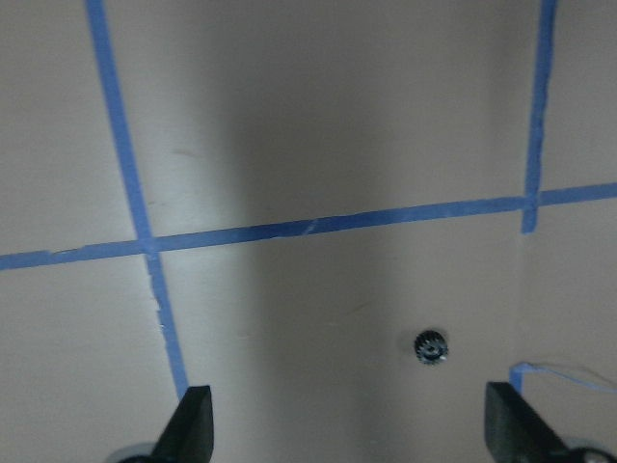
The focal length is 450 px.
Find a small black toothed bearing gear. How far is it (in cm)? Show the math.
Pixel: (431, 347)
Edges: (416, 355), (445, 340)
Size in the image = √((445 - 416)² + (355 - 340)²) = 33 px
True size ≈ 2.2 cm
Depth = focal length × true size / size in the image = 450 × 2.2 / 33 = 30.0 cm
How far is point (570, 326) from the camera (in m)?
0.313
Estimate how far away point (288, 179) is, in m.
0.274
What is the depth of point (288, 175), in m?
0.273
